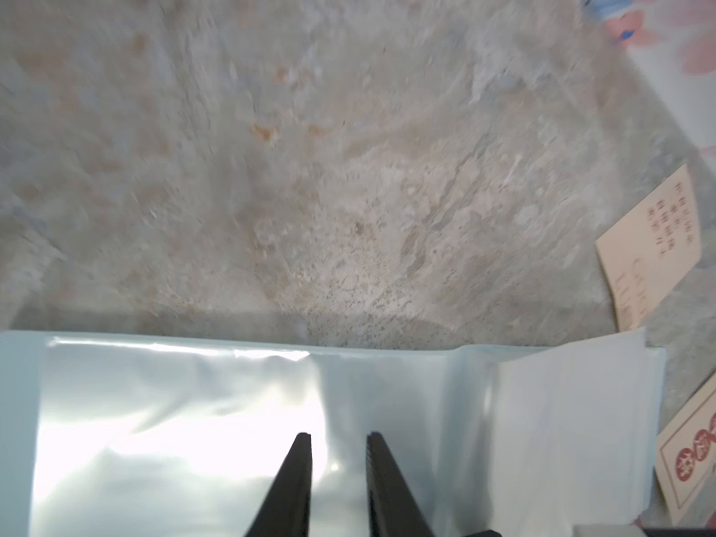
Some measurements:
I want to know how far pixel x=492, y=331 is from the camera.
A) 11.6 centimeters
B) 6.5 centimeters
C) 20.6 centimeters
C
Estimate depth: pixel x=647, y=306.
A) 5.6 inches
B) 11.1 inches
B
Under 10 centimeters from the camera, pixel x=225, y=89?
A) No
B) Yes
A
